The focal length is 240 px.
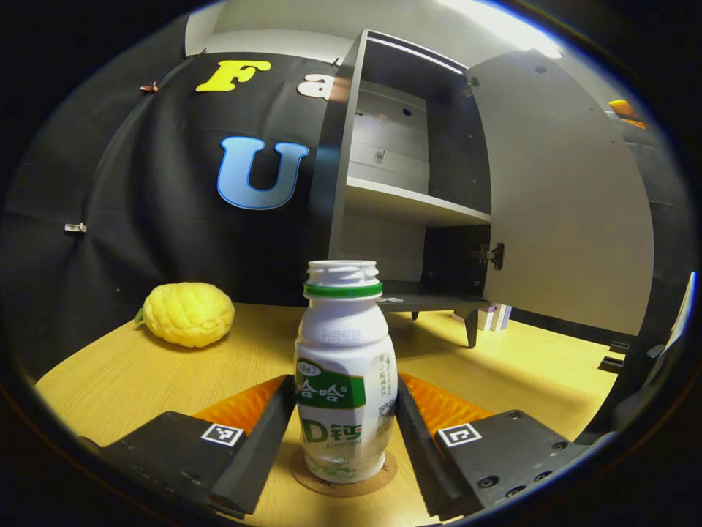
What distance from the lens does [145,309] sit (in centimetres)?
28.6

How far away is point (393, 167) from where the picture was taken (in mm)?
662

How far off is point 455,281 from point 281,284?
0.54 m

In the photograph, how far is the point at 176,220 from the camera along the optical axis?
599mm

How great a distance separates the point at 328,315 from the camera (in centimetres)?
10.3

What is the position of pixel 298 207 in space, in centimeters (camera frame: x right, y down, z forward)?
(-17.3, -21.2, 74.3)

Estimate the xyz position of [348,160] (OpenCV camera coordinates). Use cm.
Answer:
(-0.3, -17.7, 32.4)

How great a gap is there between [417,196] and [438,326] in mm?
454

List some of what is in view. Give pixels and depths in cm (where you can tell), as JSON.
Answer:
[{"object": "round cork coaster", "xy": [344, 482]}, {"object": "white bottle", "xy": [344, 372], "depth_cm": 9.3}, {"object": "grey cabinet", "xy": [403, 146], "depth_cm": 67.1}, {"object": "wooden table", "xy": [520, 372], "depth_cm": 31.6}, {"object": "yellow bumpy fruit", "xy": [188, 313], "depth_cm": 29.4}]

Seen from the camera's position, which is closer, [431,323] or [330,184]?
[330,184]

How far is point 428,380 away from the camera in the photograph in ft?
1.05

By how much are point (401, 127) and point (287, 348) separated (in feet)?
2.67

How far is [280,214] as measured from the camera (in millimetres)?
725

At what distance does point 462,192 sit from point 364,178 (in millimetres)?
279

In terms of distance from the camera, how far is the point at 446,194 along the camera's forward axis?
615mm

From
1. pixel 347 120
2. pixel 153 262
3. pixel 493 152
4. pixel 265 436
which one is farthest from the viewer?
pixel 153 262

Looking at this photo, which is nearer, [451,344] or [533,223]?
[533,223]

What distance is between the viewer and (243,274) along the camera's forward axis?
702 millimetres
